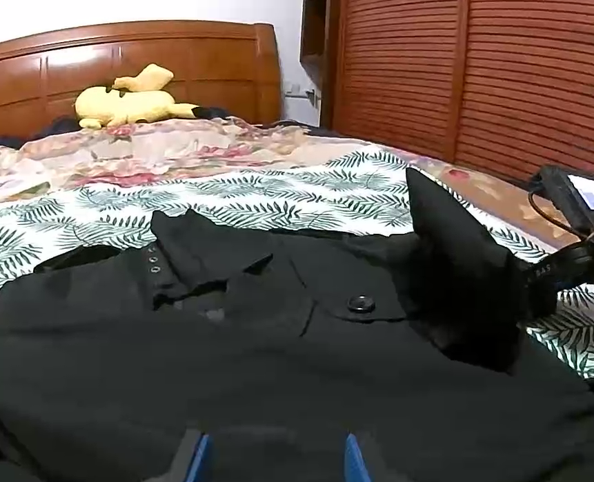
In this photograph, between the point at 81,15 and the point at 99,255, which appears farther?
the point at 81,15

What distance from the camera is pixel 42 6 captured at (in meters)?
1.415

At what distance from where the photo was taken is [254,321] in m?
0.329

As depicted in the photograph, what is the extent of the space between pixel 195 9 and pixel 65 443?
6.612 ft

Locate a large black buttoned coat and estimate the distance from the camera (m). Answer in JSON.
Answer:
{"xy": [216, 372], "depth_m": 0.262}

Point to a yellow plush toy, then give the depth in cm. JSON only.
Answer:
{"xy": [130, 103], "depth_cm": 148.8}

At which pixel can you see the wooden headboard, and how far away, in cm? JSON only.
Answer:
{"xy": [113, 62], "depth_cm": 157.2}

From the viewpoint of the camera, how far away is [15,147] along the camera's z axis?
127.8 centimetres

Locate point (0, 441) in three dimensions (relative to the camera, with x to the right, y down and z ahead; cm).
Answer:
(-16.2, 9.9, 16.9)

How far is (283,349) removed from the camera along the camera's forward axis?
0.285 m

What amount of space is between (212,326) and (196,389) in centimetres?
7.2

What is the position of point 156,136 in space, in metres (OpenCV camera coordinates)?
(-0.470, -0.375, 1.372)

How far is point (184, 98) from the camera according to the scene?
1.718 m

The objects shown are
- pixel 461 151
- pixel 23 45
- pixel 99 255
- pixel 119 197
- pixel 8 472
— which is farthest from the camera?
pixel 23 45

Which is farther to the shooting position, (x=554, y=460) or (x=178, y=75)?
(x=178, y=75)

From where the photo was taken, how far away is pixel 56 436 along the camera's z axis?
168 mm

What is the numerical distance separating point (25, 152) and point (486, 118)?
1423 millimetres

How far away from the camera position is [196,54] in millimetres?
1734

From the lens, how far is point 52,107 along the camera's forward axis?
1.475 meters

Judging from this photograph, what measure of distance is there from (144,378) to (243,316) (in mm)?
110
